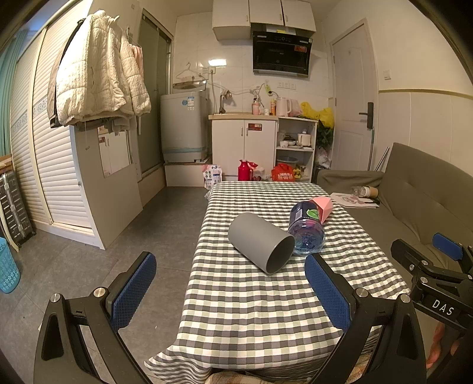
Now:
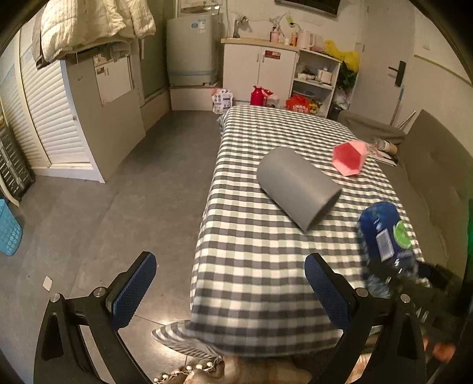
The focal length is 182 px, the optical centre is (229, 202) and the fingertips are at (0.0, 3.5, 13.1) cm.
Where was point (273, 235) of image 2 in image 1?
[242, 278]
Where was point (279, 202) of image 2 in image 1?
[247, 255]
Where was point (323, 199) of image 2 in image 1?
[273, 246]
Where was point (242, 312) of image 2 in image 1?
[216, 332]
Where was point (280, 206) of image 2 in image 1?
[248, 258]
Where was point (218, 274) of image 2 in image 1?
[198, 306]
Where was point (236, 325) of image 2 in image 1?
[211, 341]
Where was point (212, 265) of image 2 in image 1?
[194, 300]
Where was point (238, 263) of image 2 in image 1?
[214, 299]
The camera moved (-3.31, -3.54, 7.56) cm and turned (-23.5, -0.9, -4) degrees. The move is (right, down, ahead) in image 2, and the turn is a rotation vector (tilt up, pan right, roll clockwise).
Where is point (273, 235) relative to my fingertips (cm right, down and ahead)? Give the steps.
In image 1: (242, 278)
Lens distortion: too large to triangulate
Estimated depth ≈ 21.4 cm
Right of the camera ≈ 5.3 cm
Down from the camera ≈ 4.0 cm
Offset = (right, down, depth) - fingertips = (5.3, 4.0, 21.4) - (0.0, 3.5, 13.1) = (5.3, 0.5, 8.3) cm
Between the fingers? no
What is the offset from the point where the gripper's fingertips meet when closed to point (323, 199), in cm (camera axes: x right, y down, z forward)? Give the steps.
In image 1: (273, 246)
Lens distortion: too large to triangulate
Estimated depth ≈ 17.2 cm
Right of the camera ≈ 9.7 cm
Down from the camera ≈ -0.3 cm
Offset = (right, down, depth) - fingertips = (9.7, -0.3, 17.2) - (0.0, 3.5, 13.1) = (9.7, -3.8, 4.1) cm
Between the fingers? no
